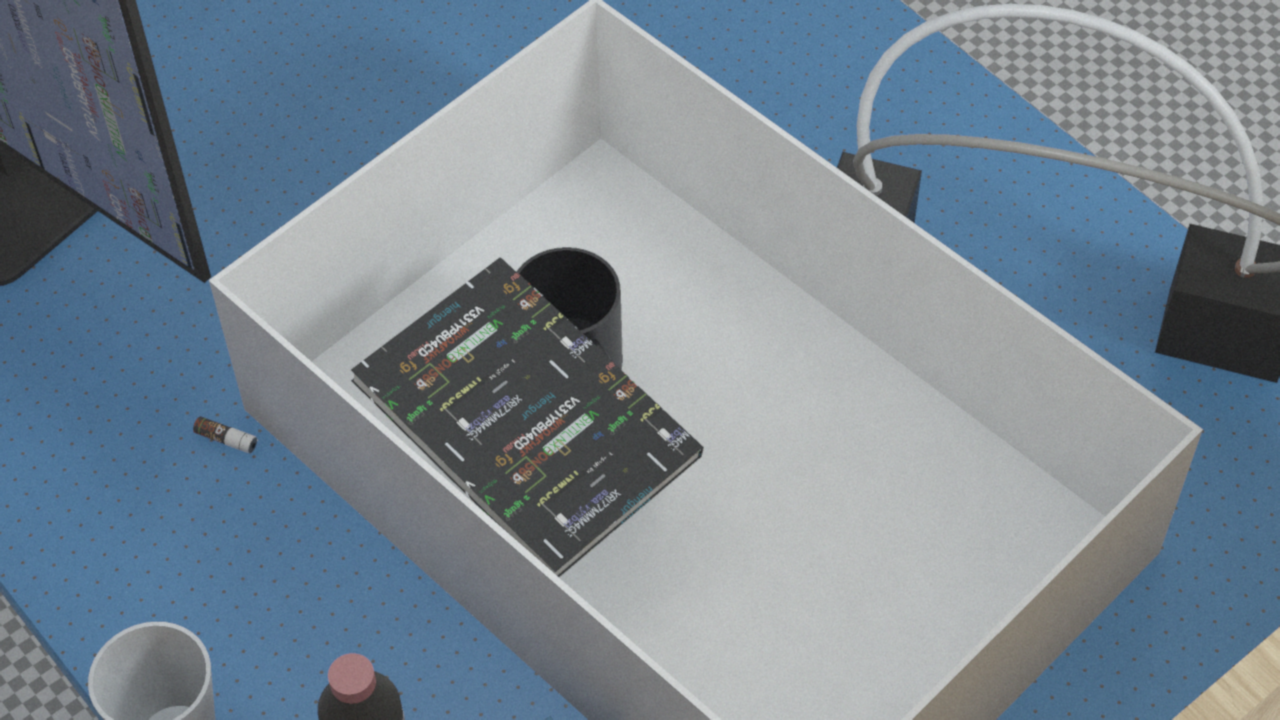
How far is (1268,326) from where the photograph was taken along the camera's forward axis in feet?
5.731

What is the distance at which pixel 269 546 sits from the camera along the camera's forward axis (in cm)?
172.4

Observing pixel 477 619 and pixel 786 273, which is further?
pixel 786 273

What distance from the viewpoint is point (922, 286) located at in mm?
1718

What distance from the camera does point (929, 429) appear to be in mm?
1775

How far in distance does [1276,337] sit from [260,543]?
800mm

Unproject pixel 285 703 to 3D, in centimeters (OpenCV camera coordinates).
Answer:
(-25.8, 25.0, 164.7)

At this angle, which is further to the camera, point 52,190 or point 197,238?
point 52,190

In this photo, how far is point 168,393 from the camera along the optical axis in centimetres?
180.7

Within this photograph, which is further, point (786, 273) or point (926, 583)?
point (786, 273)

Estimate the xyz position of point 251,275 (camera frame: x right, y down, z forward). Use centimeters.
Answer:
(-29.0, -6.3, 168.6)

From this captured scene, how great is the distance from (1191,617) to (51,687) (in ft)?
5.023

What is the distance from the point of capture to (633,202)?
1.911 m

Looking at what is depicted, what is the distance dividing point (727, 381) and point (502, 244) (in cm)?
23.2

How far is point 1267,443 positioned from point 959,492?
0.249 meters

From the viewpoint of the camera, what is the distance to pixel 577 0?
2.052 metres

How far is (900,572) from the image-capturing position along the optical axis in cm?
170.1
